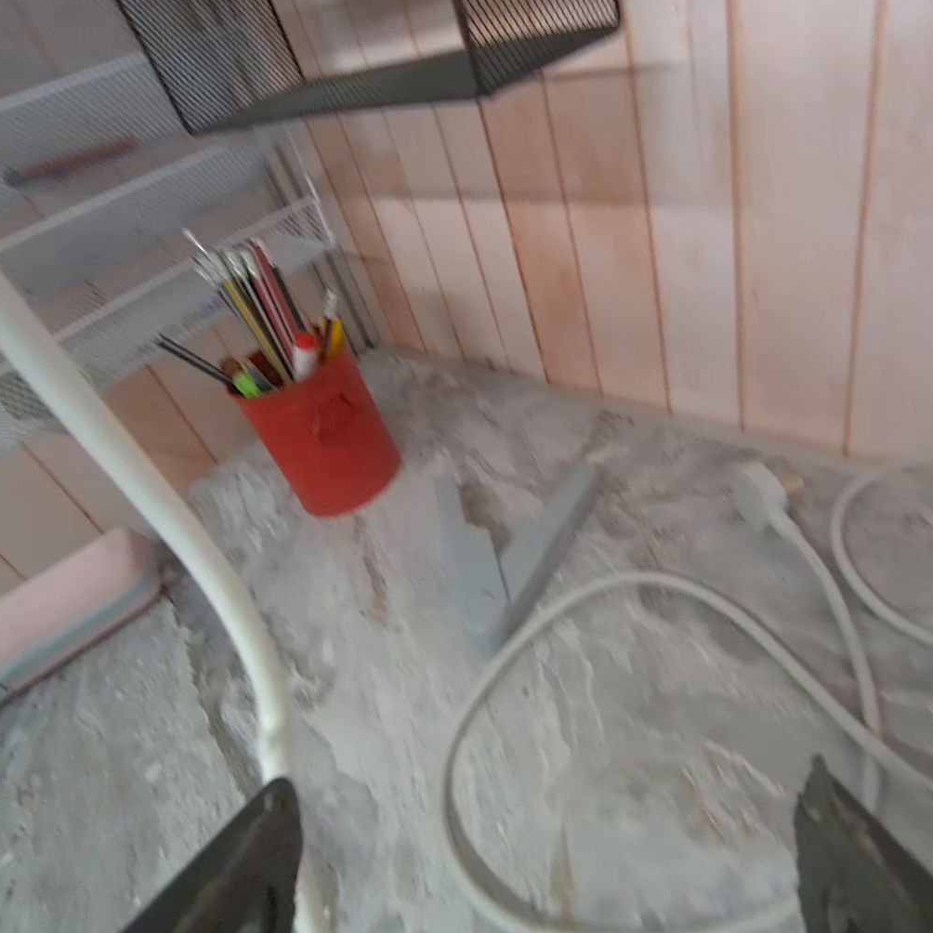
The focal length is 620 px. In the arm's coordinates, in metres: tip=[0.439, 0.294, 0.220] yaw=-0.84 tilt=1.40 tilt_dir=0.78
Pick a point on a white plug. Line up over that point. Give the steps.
White plug: at (757, 492)
Where the gripper would land: below the picture
Gap right in the picture ≈ 0.078 m
Gap up in the picture ≈ 0.239 m
Picture right, in the arm's axes = (cos(yaw), sin(yaw)) = (cos(-0.84), sin(-0.84)) = (0.667, -0.745)
Picture up, in the arm's axes = (-sin(yaw), cos(yaw)) = (0.745, 0.667)
Move = gap right × picture right + gap up × picture up = 0.078 × (0.667, -0.745) + 0.239 × (0.745, 0.667) = (0.230, 0.101) m
New position = tip + move = (0.439, 0.294) + (0.230, 0.101) = (0.669, 0.395) m
Distance to move = √(0.230² + 0.101²) = 0.251 m
Lined up before moving (within 0.02 m)? 0.251 ≥ 0.02, so no
